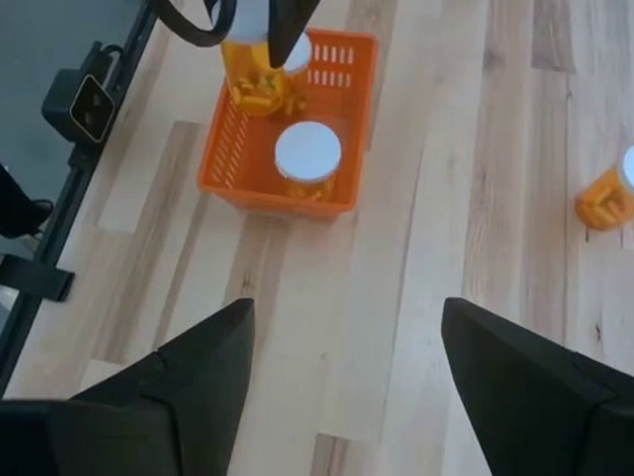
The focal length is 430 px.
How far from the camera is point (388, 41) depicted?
408 mm

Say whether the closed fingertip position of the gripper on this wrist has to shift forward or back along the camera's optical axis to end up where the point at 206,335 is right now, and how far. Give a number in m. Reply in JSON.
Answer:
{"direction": "back", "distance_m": 0.028}

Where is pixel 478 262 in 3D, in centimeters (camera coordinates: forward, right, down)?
(33.6, 12.6, 1.9)

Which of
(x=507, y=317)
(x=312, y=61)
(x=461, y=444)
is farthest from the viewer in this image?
(x=312, y=61)

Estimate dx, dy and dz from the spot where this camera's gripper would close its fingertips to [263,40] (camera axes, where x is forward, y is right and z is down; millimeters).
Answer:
(141, -40, -135)

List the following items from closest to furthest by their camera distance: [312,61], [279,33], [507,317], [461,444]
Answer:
[279,33]
[461,444]
[507,317]
[312,61]

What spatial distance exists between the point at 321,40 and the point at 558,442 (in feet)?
1.133

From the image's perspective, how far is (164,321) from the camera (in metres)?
0.322

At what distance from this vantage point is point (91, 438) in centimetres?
4.0

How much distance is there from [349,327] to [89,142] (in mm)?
263

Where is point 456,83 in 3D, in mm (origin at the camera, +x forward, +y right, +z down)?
(391, 126, -140)

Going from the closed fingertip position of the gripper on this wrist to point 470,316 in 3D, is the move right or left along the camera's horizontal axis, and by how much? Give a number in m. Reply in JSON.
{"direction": "right", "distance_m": 0.025}

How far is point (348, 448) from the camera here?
293 millimetres

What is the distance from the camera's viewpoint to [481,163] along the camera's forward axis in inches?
14.34

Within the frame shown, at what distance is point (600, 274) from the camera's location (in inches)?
13.05

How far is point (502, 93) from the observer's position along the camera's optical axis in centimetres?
38.7

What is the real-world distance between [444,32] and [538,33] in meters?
0.088

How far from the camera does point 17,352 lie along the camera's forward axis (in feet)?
1.030

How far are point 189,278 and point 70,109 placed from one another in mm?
160

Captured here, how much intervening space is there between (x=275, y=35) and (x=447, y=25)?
0.244 metres

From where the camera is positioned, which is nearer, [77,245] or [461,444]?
[461,444]

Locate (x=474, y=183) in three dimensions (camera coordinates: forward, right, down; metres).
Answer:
(0.358, 0.131, -0.045)

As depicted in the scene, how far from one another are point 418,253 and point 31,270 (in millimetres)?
302

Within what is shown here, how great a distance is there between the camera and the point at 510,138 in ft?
1.221

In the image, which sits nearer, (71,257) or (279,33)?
(279,33)

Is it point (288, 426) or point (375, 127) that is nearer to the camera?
point (288, 426)

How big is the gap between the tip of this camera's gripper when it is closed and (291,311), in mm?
220
